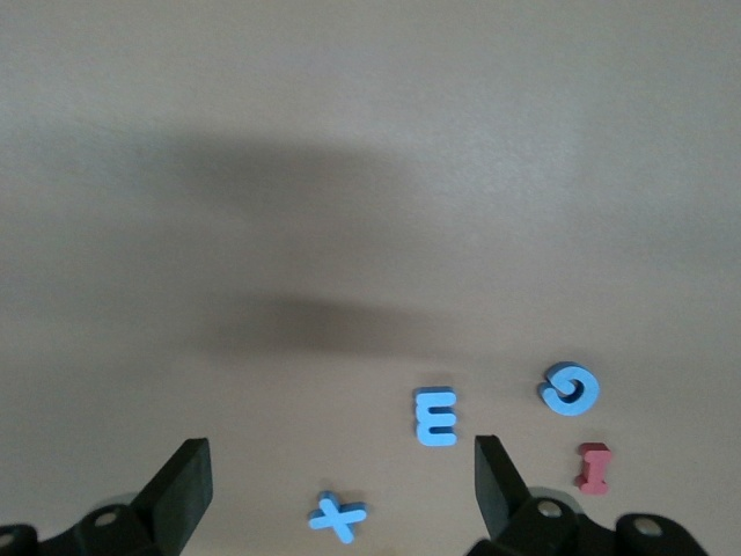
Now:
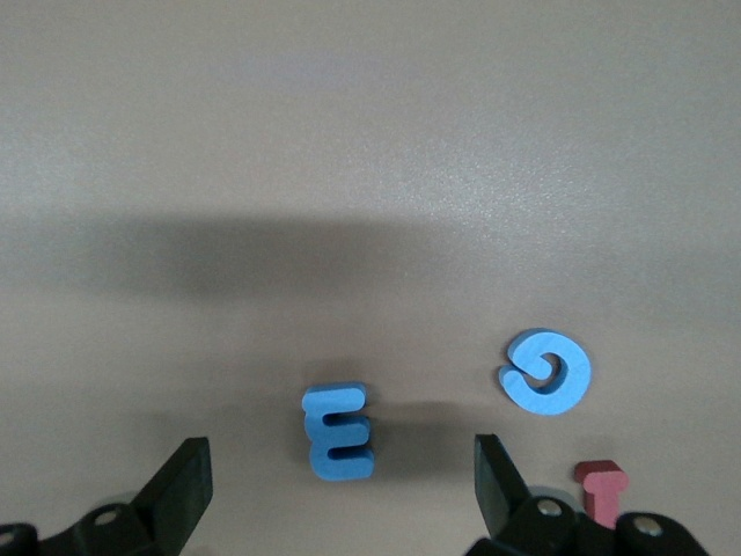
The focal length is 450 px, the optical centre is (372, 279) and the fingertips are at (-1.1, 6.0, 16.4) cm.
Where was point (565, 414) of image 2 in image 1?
[579, 415]
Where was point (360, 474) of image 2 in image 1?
[448, 443]
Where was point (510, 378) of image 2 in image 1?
[547, 392]
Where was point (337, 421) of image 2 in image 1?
[437, 411]
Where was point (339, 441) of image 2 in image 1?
[437, 423]
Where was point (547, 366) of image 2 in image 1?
[571, 387]
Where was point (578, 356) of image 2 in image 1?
[592, 382]
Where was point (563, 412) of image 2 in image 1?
[577, 414]
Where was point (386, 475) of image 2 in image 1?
[462, 444]
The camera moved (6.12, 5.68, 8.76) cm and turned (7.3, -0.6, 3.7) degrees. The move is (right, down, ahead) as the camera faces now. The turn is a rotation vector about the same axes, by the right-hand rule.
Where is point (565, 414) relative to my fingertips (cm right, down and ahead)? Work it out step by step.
Match in image 1: (579, 415)
Lens distortion: small
Corrected for the turn = (579, 415) rotated by (-7.3, 0.6, -3.7) degrees = (605, 466)
Parallax in y = 466 − 414 = 52 px
Pixels from centre = 466 − 279 = 187 px
Depth = (focal length × move down − pixels from centre × move ahead) ÷ parallax = (450 × 5.68 − 187 × 8.76) ÷ 52 = (2556 − 1638.12) ÷ 52 = 917.88 ÷ 52 = 17.7 cm
Right of the camera = (x − centre x) × depth ÷ focal length = (565 − 372) × 17.7 ÷ 450 = 7.6 cm
Down from the camera = (y − centre y) × depth ÷ focal length = (414 − 279) × 17.7 ÷ 450 = 5.3 cm
Offset = (right, down, depth) − fingertips = (7.6, 5.3, 17.7) − (-1.1, 6.0, 16.4) = (8.7, -0.7, 1.3) cm
Would closing now pinch that exact spot? no
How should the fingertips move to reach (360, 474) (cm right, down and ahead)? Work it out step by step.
Match in image 1: (448, 443)
Lens distortion: small
Corrected for the turn = (448, 443) rotated by (-7.3, 0.6, -3.7) degrees = (470, 506)
Parallax in x = 470 − 360 = 110 px
Pixels from centre = 470 − 372 = 98 px
Depth = (focal length × move right − pixels from centre × move ahead) ÷ parallax = (450 × 6.12 − 98 × 8.76) ÷ 110 = (2754 − 858.48) ÷ 110 = 1895.52 ÷ 110 = 17.2 cm
Right of the camera = (x − centre x) × depth ÷ focal length = (360 − 372) × 17.2 ÷ 450 = -0.5 cm
Down from the camera = (y − centre y) × depth ÷ focal length = (474 − 279) × 17.2 ÷ 450 = 7.5 cm
Offset = (right, down, depth) − fingertips = (-0.5, 7.5, 17.2) − (-1.1, 6.0, 16.4) = (0.6, 1.5, 0.8) cm
Would closing now pinch that exact spot? maybe
